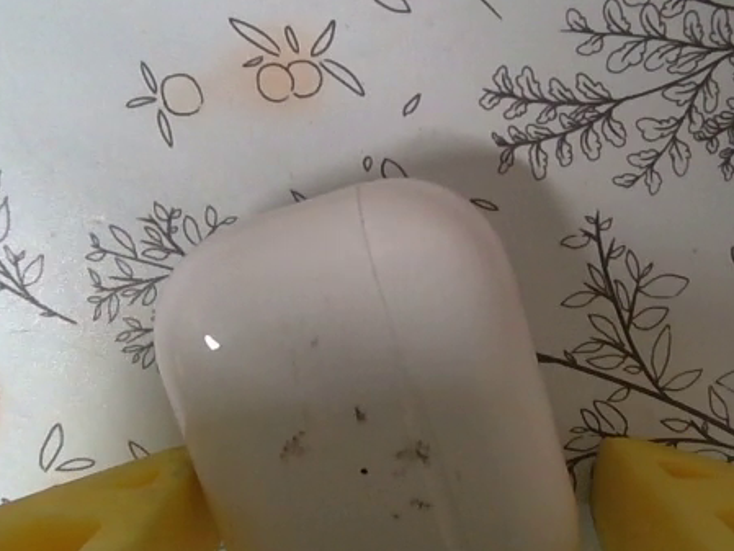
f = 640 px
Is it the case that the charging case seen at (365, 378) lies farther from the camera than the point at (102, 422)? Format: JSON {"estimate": false}
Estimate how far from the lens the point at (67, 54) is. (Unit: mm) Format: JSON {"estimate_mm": 86}
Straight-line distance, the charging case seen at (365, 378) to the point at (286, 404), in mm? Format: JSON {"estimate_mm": 10}
